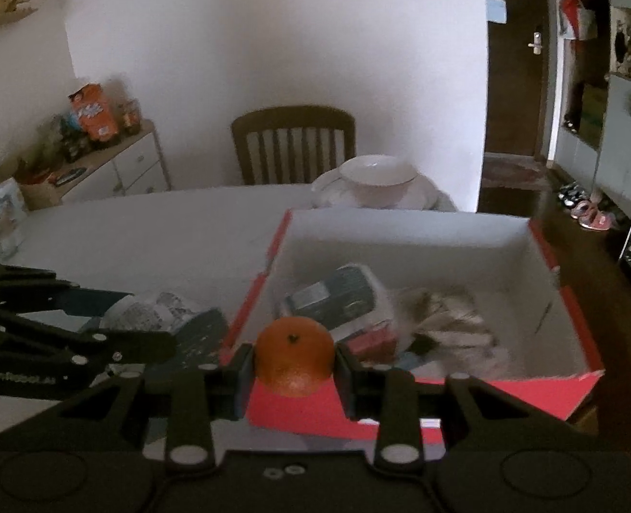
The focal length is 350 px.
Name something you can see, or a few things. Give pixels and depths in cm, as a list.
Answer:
- counter (120, 233): 63.7 cm
- white label (310, 296): 35.0 cm
- white bowl (376, 175): 53.9 cm
- sachet (155, 310): 20.3 cm
- red box (539, 387): 19.9 cm
- wooden chair (294, 142): 128.9 cm

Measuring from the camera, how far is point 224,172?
143.0cm

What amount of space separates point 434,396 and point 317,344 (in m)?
0.055

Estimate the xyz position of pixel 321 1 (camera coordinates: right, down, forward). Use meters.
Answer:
(0.035, -0.866, 0.994)

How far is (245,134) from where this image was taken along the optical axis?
1.257 meters

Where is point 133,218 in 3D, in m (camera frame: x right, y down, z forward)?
(-0.378, -0.082, 0.679)

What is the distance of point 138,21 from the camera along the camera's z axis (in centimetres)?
104.7

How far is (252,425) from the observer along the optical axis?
0.306 meters

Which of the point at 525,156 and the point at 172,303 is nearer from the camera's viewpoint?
the point at 172,303

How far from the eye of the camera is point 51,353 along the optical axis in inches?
4.43

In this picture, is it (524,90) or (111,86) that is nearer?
(111,86)

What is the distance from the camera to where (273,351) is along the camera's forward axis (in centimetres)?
13.1

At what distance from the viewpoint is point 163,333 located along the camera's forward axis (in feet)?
0.580

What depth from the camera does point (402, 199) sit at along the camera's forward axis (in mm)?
550

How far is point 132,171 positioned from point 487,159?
8.749ft

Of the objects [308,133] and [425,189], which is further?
[308,133]

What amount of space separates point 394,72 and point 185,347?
1.137 meters

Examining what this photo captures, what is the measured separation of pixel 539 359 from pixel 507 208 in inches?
84.25
